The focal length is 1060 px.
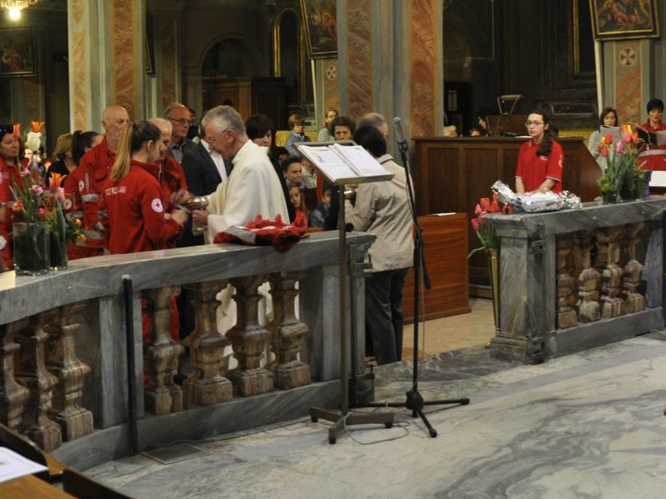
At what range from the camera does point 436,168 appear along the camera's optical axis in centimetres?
1092

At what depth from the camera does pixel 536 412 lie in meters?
5.54

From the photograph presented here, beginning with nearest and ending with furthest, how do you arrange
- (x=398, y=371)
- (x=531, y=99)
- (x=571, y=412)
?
(x=571, y=412)
(x=398, y=371)
(x=531, y=99)

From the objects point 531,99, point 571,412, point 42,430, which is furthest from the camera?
point 531,99

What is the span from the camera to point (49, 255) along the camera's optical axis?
455 centimetres

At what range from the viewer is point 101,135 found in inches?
324

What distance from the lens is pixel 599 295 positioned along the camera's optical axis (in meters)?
7.66

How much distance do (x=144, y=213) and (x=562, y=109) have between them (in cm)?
1558

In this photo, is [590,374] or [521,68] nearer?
[590,374]

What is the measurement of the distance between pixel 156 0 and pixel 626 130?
14519mm

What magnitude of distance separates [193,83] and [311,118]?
300cm

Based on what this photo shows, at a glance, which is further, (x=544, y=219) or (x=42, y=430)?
(x=544, y=219)

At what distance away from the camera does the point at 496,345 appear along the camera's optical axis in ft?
22.9

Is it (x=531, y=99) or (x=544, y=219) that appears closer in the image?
(x=544, y=219)

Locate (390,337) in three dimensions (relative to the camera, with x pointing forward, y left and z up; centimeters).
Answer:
(662, -35, -54)

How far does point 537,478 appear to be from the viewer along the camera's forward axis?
451 centimetres

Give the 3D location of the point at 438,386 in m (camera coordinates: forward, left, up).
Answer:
(6.16, -0.59, -0.77)

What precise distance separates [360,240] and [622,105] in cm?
978

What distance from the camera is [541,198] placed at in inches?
285

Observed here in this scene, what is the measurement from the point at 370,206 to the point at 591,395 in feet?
5.43

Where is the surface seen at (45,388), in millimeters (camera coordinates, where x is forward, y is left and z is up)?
(4453, 1219, -590)

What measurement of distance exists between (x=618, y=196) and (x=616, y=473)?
363 centimetres

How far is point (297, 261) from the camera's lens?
5.49 meters
